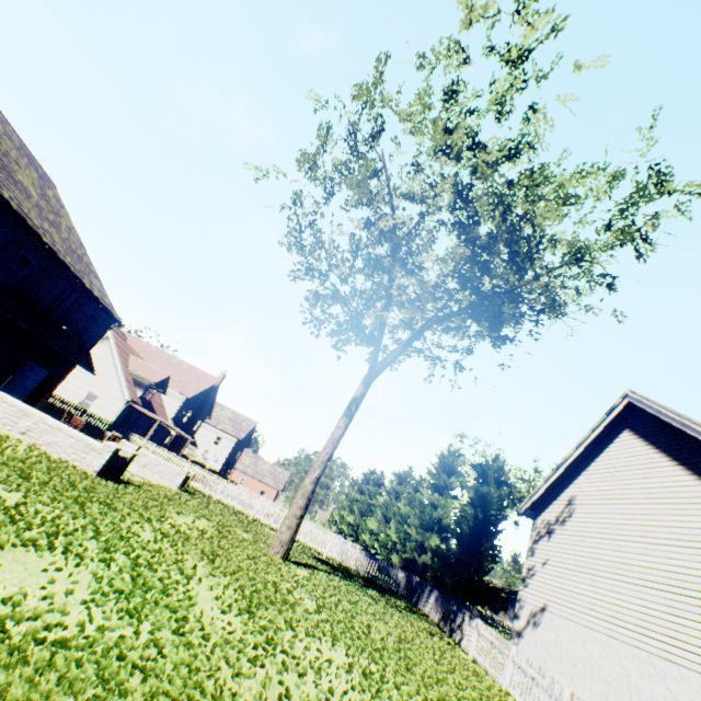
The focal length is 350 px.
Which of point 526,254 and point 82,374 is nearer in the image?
point 526,254

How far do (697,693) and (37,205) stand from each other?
2872 cm

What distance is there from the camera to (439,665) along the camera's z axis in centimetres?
916

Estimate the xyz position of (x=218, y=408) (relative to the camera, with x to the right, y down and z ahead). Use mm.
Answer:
(-23076, 10054, 61281)

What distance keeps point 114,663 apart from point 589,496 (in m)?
15.0

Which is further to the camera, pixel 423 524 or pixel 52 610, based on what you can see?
pixel 423 524

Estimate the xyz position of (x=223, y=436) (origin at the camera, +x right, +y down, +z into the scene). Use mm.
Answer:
(-20201, 13730, 55969)

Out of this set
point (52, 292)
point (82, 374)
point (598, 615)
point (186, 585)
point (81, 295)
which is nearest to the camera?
point (186, 585)

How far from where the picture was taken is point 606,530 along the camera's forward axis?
1177 cm

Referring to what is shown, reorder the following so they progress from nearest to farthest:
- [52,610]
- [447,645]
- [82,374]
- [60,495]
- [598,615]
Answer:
[52,610]
[60,495]
[598,615]
[447,645]
[82,374]

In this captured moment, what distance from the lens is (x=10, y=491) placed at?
6.55 m

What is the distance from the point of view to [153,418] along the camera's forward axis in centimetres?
3459

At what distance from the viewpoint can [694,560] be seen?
8945mm

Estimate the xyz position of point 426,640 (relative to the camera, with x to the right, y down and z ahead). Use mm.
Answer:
(2572, 9790, 11844)

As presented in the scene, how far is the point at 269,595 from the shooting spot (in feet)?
25.5

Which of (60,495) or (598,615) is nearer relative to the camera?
(60,495)

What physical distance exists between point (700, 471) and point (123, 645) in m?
13.7

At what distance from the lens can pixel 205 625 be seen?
5.30 metres

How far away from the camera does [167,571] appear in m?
6.34

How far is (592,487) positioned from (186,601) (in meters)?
14.0

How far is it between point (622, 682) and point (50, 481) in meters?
15.2

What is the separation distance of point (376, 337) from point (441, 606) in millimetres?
13729

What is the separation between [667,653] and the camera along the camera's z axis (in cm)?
859
